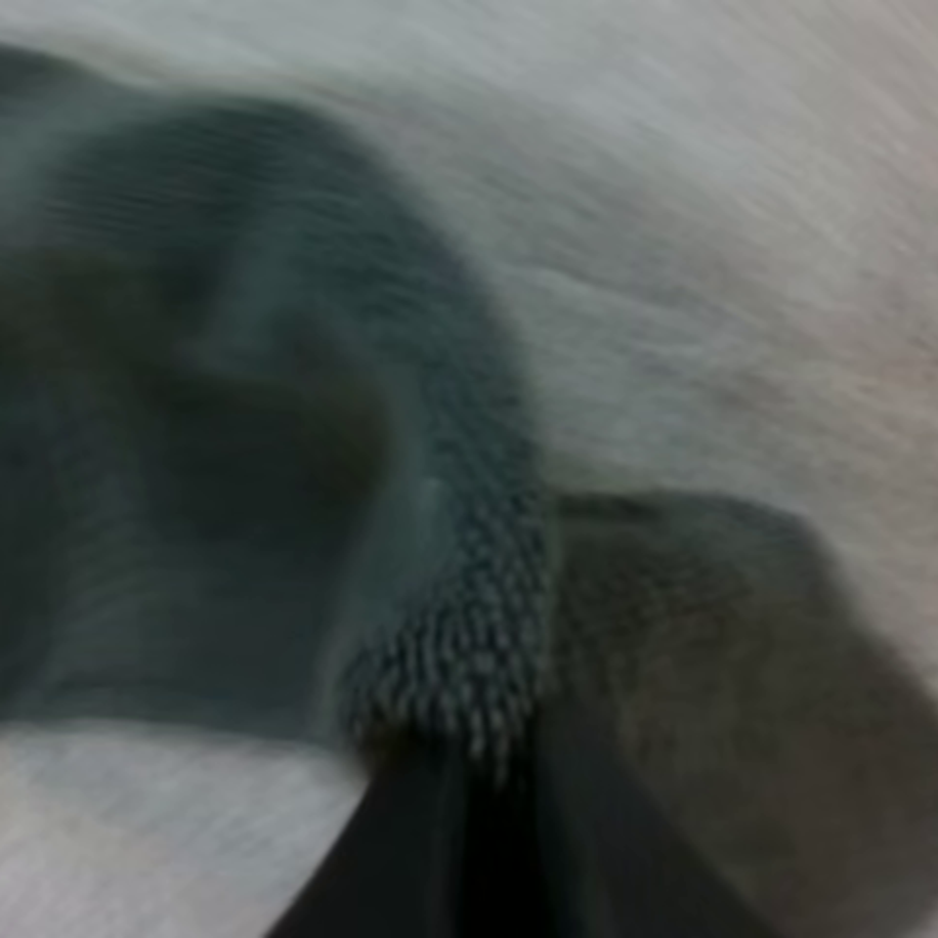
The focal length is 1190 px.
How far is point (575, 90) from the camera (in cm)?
24.7
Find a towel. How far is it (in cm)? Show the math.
Location: (186, 430)
Endpoints: (163, 722), (186, 91)
Apparent span = √((186 - 163)² + (722 - 91)²) = 631 px
Real span ≈ 14.2 cm
Depth = focal length · real span / apparent span = 1190 · 14.2 / 631 = 26.8 cm
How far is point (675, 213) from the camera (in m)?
0.245
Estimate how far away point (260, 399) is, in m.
0.257
